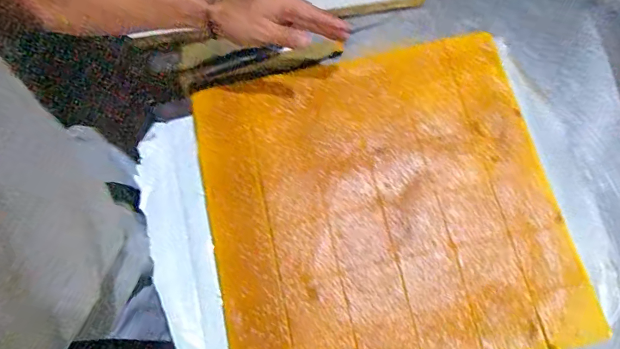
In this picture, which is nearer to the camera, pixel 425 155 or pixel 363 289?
pixel 363 289

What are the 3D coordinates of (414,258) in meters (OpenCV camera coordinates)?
(0.129, 0.104, 0.510)

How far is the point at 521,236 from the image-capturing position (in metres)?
0.512

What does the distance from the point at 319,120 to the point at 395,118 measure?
102 mm

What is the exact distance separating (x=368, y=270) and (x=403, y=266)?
0.142 feet

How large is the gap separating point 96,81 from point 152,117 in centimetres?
8.4

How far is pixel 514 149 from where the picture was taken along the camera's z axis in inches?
21.78

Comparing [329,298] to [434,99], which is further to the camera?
[434,99]

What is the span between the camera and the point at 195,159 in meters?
0.603

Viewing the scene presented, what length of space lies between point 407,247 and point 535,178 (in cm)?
19.5

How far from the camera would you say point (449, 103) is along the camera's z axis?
1.887ft

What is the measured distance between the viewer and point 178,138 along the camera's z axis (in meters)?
0.614

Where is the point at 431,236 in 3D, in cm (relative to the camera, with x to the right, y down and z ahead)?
(15.2, 7.7, 51.6)

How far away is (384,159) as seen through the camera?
55.4 cm

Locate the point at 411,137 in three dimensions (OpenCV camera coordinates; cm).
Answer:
(13.6, -4.9, 56.2)

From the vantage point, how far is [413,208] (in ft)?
1.726

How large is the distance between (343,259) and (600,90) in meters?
0.431

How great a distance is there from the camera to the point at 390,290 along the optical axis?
19.53 inches

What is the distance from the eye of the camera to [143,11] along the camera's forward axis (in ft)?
1.597

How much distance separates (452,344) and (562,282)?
0.512ft

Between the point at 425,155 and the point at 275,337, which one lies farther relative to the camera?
the point at 425,155
